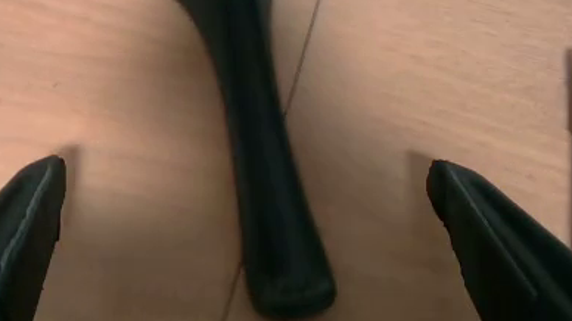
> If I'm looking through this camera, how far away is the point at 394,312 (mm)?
143 mm
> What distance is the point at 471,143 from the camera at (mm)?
169 mm
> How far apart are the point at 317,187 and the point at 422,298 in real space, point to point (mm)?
45 mm
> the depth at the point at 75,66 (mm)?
159 mm
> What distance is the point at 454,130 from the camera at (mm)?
171 mm
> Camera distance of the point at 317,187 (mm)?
157 mm
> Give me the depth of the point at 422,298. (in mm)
146 mm
